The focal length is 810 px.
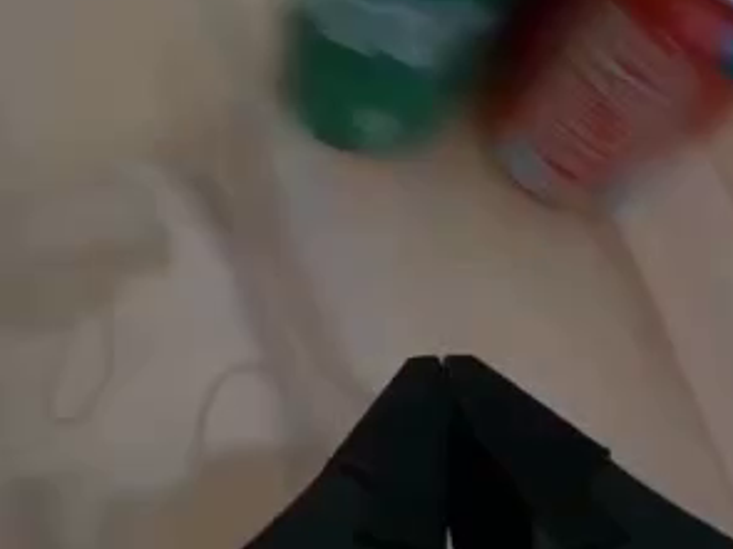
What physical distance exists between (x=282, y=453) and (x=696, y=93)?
15.9 centimetres

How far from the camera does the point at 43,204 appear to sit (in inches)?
10.41

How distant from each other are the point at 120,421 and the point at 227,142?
3.93 inches

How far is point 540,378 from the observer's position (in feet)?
0.895

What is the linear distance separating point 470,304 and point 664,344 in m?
0.070

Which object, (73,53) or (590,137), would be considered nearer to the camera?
(590,137)

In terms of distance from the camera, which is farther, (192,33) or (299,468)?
(192,33)

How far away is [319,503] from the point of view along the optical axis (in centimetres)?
6.7

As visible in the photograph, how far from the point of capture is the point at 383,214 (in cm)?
28.0

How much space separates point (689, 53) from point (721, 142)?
13.2 cm

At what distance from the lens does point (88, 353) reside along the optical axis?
25.5 cm

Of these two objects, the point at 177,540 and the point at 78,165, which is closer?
the point at 177,540

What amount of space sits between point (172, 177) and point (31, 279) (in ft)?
0.186

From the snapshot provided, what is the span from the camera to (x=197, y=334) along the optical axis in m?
0.261

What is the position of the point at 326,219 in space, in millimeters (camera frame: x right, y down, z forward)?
(-14, -19, 277)

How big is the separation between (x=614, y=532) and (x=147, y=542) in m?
0.210

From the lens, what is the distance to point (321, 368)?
0.264 metres

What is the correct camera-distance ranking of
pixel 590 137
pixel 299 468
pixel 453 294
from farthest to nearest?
pixel 453 294
pixel 299 468
pixel 590 137

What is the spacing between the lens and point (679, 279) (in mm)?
289

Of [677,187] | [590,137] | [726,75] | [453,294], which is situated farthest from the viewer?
[677,187]

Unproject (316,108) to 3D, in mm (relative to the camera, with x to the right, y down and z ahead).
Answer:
(-16, -54, 262)

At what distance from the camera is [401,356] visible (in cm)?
26.8

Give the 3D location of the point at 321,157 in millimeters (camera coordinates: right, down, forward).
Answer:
(-16, -41, 282)
